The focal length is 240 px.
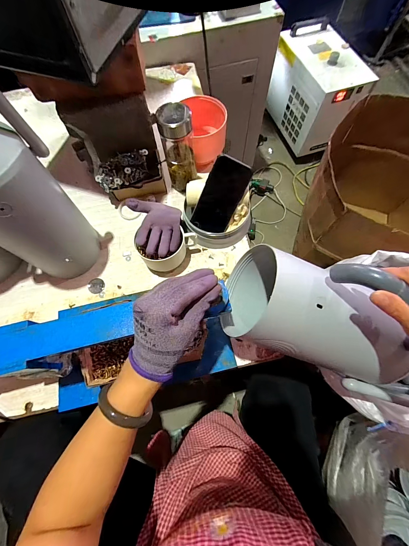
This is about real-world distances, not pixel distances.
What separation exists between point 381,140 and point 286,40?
2.300 feet

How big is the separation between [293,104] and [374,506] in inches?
66.10

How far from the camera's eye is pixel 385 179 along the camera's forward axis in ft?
4.334

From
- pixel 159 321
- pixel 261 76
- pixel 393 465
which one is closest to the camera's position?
pixel 159 321

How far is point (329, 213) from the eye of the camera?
815mm

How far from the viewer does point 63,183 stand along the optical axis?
26.98 inches

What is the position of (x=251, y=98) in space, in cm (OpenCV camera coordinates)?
(20.9, -78.1, 108.5)

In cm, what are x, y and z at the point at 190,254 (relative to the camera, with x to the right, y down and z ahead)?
(-3.3, -4.5, 59.0)

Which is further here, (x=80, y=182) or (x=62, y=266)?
(x=80, y=182)

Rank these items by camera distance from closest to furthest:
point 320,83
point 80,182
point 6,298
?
point 6,298, point 80,182, point 320,83

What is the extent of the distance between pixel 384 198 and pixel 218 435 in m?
1.497

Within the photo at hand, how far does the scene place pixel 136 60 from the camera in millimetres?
463

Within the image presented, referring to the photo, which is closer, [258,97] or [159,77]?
[159,77]

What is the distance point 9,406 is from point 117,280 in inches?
12.56

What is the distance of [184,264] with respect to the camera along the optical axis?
57.8 cm

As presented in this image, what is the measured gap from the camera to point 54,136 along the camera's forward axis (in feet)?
2.442

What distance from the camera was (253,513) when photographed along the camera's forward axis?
0.297 meters

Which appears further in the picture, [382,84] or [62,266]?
[382,84]

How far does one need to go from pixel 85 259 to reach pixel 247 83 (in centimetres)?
99.3

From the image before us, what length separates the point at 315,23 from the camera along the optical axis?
1.286 meters

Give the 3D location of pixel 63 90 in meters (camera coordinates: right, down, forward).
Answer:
(-0.288, -0.372, 0.496)

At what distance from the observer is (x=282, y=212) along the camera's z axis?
1.406 metres

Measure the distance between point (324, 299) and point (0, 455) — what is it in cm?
57.1
